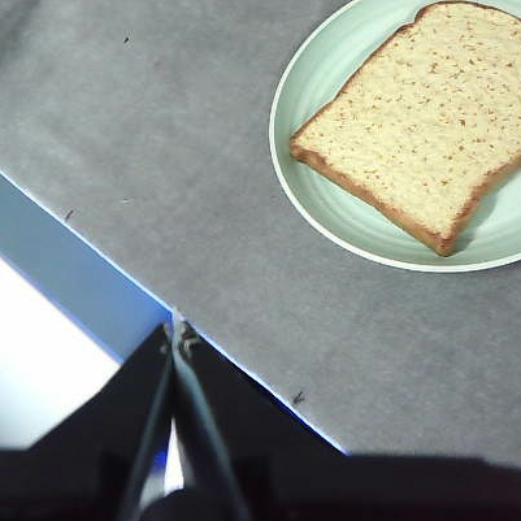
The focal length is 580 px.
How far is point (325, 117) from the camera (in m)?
0.369
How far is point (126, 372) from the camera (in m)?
0.103
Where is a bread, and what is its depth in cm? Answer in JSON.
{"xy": [446, 109], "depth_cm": 34.5}
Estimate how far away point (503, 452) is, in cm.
29.7
